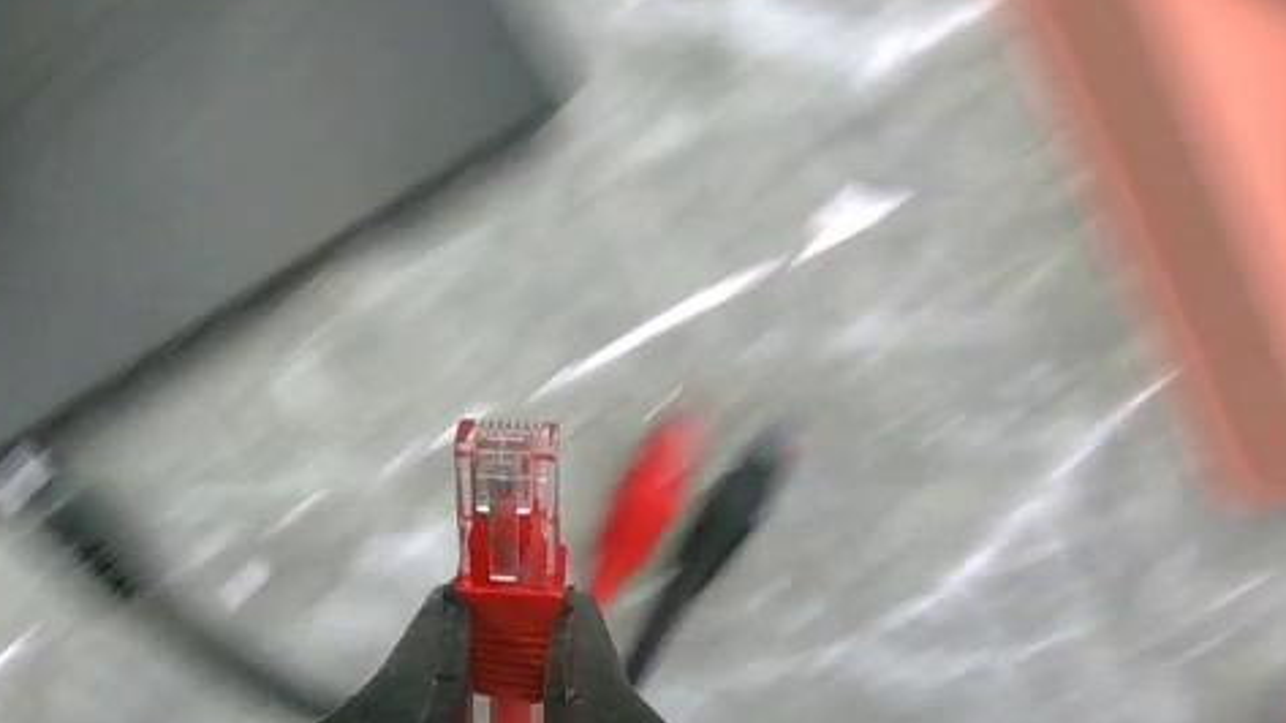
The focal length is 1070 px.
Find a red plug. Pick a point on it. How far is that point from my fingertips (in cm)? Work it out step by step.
Where the fingertips would meet: pixel (512, 617), depth: about 14.9 cm
Red plug: pixel (648, 501), depth: about 23.8 cm
Ahead = object depth - fingertip depth = 23.8 - 14.9 = 8.9 cm
Right of the fingertips: about 2.7 cm
Down from the fingertips: about -1.5 cm
Straight-line distance = sqrt(ahead^2 + right^2 + down^2) = sqrt(8.9^2 + 2.7^2 + (-1.5)^2) = 9.4 cm
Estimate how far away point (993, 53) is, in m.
0.260
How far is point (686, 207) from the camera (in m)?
0.244
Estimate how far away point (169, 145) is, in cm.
21.5
